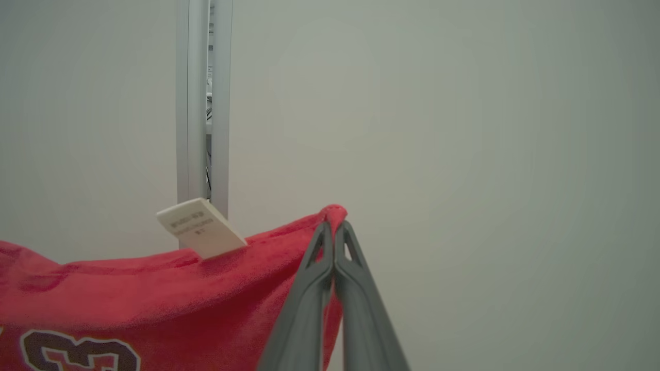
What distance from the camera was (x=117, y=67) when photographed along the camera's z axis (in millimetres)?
393

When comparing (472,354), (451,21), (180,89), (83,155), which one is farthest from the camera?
(83,155)

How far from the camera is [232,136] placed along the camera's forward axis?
37.3 centimetres

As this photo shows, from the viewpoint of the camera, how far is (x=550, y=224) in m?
0.299

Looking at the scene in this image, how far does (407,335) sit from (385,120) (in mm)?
296

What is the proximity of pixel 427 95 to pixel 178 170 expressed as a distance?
373 mm

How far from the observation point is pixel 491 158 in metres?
0.305

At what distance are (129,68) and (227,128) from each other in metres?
0.195

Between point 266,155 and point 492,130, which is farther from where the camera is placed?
point 266,155

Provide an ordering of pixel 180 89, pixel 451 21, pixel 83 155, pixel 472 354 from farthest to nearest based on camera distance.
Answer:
pixel 83 155 → pixel 180 89 → pixel 472 354 → pixel 451 21

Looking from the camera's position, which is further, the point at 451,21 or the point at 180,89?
the point at 180,89

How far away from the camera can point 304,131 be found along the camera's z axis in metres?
0.353

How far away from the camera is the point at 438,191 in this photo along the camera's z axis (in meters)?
0.324

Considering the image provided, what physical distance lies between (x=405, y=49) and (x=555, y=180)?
239 millimetres

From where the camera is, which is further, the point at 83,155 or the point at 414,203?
the point at 83,155

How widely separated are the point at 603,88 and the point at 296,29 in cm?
37.5

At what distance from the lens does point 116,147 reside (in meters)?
0.411

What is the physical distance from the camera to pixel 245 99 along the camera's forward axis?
14.33 inches

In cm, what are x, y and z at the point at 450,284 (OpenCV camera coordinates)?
(16.0, 10.3, 33.4)

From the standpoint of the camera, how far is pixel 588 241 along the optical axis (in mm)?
291

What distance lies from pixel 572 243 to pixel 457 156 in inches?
6.74

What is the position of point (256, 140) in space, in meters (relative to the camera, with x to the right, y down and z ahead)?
(-0.105, -0.096, 0.369)

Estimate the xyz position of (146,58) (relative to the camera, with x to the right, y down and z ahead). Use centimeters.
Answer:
(-27.9, -22.7, 38.0)
